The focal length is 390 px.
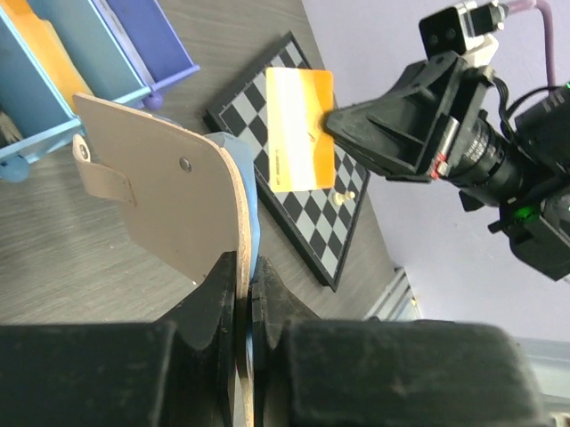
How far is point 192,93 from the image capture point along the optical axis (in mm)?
458

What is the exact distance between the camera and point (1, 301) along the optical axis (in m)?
0.245

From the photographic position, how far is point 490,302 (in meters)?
0.790

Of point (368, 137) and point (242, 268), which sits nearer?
point (242, 268)

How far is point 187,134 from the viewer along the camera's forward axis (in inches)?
5.62

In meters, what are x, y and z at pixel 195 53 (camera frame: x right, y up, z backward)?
(-0.115, 0.204, -0.482)

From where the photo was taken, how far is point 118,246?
12.94 inches

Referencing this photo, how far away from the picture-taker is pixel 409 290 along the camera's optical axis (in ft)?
2.804

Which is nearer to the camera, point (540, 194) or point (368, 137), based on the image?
point (368, 137)

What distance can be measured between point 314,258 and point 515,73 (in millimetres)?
472

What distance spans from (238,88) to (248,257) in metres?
0.422

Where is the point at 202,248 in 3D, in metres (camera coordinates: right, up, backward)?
(-0.037, -0.016, -0.171)

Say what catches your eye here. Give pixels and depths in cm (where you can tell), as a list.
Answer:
- orange tray card (36, 45)
- tan card holder (165, 196): 17.1 cm

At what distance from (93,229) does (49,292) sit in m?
0.062

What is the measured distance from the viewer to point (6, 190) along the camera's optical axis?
0.870 feet

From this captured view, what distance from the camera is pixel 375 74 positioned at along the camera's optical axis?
788 mm

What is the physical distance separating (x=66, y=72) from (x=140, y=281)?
187mm
